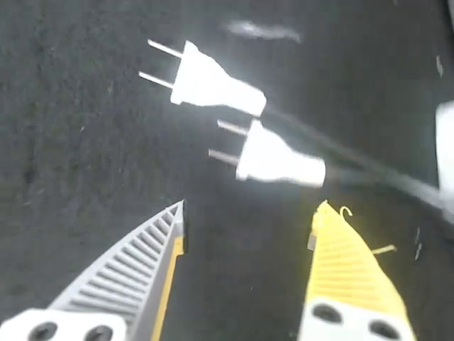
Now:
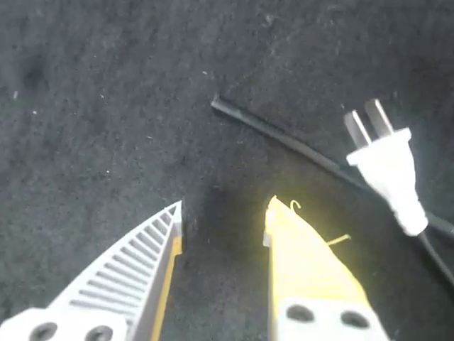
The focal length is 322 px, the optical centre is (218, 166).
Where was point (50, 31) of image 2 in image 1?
out of view
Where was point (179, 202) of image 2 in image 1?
moved
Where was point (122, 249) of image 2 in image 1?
on the gripper
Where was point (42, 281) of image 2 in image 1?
out of view
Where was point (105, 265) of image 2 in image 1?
on the gripper
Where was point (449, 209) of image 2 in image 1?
out of view
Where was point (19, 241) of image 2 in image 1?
out of view
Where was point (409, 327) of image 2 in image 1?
out of view
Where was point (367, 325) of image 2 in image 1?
on the gripper
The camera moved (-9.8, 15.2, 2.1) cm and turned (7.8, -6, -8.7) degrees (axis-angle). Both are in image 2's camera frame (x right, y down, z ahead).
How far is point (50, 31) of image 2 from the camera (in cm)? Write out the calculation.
Match in image 1: out of view, so can't triangulate
Depth by eye: about 13.4 cm
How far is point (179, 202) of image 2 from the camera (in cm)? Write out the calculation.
Match in image 1: it moved, so can't triangulate
Depth by eye: about 12.5 cm
